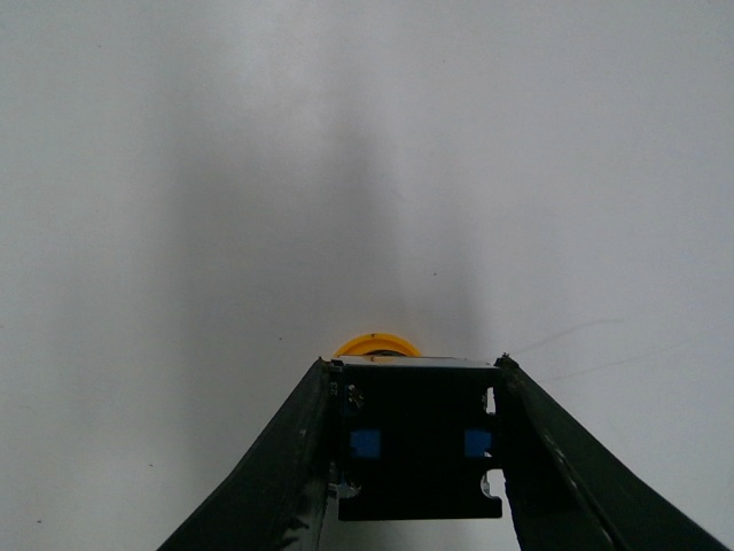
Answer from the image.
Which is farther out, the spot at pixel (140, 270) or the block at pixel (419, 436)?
The spot at pixel (140, 270).

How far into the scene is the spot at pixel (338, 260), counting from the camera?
163 mm.

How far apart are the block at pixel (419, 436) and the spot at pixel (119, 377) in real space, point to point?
110 mm.

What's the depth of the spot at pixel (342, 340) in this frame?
159 mm.

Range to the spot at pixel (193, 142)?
162 mm.

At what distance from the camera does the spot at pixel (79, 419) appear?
145 mm.

